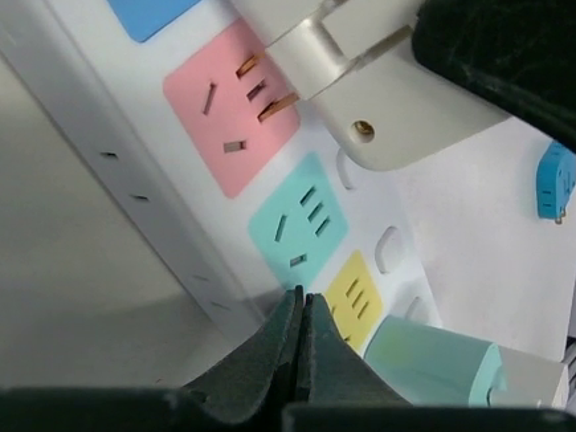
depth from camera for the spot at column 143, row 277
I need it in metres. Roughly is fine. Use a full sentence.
Seen from the camera, the spot at column 143, row 277 lies at a depth of 0.15 metres.
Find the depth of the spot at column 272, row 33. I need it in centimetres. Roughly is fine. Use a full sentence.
The spot at column 272, row 33 sits 12 centimetres from the camera.
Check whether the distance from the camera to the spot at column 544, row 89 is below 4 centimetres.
no
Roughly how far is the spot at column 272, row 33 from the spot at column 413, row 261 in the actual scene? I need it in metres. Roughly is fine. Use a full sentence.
The segment joining the spot at column 272, row 33 and the spot at column 413, row 261 has a length of 0.13 metres.
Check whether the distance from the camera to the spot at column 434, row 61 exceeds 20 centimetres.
no
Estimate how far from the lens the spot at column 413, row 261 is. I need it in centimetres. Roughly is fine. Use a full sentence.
The spot at column 413, row 261 has a depth from the camera of 21 centimetres.
